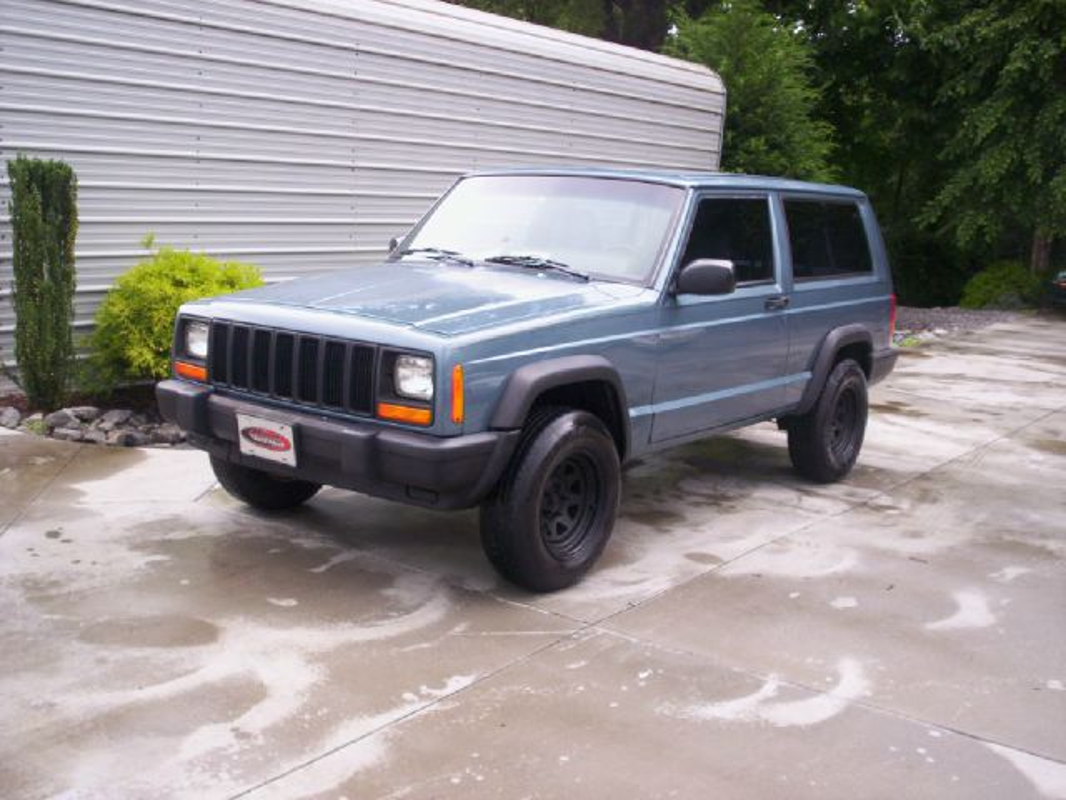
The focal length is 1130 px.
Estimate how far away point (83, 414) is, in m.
7.543
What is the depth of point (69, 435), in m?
7.125
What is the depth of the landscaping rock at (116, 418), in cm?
751.2
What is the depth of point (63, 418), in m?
7.270
